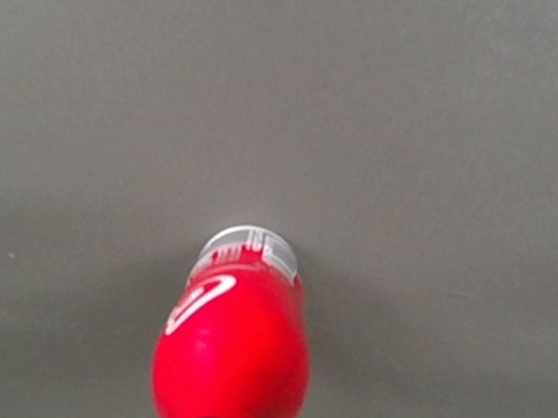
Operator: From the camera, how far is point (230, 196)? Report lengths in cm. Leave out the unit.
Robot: 31.6
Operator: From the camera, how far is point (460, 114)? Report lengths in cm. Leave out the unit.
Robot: 31.2
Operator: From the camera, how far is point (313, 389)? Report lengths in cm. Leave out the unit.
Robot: 33.3
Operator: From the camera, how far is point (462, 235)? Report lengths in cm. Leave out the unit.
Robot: 32.2
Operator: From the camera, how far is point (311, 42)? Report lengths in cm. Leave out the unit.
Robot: 30.5
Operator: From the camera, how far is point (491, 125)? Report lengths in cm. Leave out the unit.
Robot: 31.4
